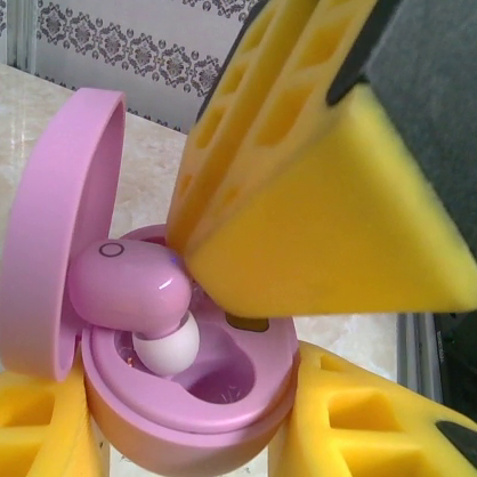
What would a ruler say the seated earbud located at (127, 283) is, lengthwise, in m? 0.027
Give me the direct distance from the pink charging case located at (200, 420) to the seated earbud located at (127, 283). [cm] 2.5
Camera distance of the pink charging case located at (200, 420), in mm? 71
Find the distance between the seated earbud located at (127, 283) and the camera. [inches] 3.0
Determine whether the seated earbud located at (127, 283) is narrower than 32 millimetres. yes
